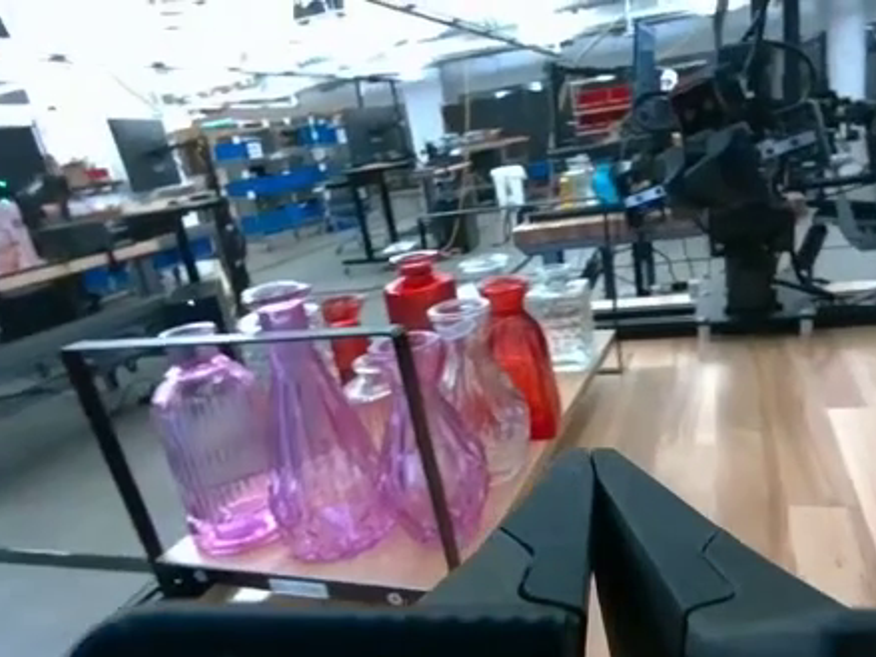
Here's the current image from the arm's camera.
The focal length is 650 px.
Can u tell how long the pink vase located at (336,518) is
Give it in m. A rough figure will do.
Around 0.12 m.
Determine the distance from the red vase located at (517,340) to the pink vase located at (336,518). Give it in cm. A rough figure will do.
Around 16 cm.
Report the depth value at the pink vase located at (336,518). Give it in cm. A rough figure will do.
Around 35 cm.
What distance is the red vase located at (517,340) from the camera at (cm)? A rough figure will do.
Around 44 cm.
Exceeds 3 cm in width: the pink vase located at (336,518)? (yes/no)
Yes.
